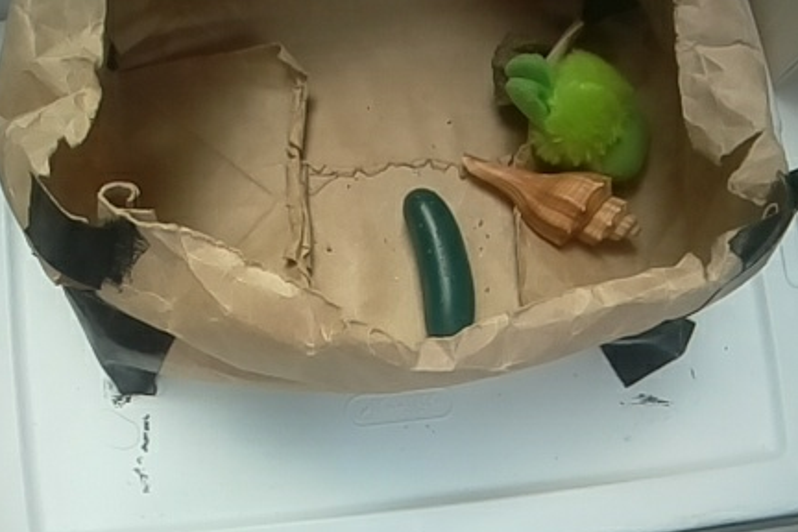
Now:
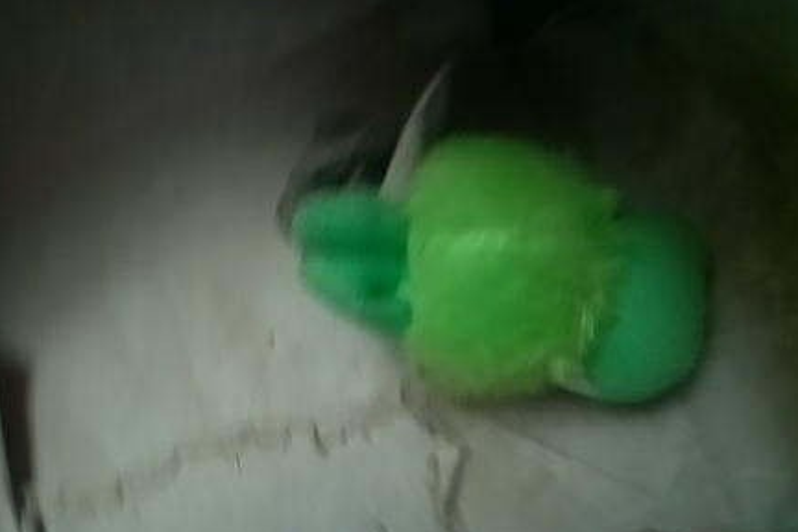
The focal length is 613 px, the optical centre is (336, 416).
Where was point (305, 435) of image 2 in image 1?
[456, 167]
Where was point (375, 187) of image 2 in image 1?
[544, 59]
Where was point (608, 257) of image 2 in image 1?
[624, 110]
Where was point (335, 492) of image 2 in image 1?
[466, 200]
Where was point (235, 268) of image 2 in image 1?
[442, 84]
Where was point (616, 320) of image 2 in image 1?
[619, 136]
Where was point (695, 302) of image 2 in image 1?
[647, 144]
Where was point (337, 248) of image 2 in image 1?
[528, 73]
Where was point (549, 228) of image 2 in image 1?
[609, 89]
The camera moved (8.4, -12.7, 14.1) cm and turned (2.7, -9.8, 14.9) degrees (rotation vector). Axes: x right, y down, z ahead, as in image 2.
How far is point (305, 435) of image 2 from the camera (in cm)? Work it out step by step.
In image 1: (456, 167)
Lens distortion: small
With the camera's turn undone = (456, 167) rotated by (-2.7, 9.8, -14.9) degrees = (498, 154)
Shift in y = 154 - 435 = -281 px
Pixels from centre = 154 - 416 = -262 px
Depth = (focal length × move down - pixels from centre × move ahead) / shift = (613 × (-12.7) - (-262) × 14.1) / (-281) = (-7785.1 - (-3694.2)) / (-281) = -4090.9 / (-281) = 14.6 cm
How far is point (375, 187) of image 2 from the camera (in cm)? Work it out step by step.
In image 1: (544, 59)
Lens distortion: too large to triangulate
Estimated depth ≈ 10.6 cm
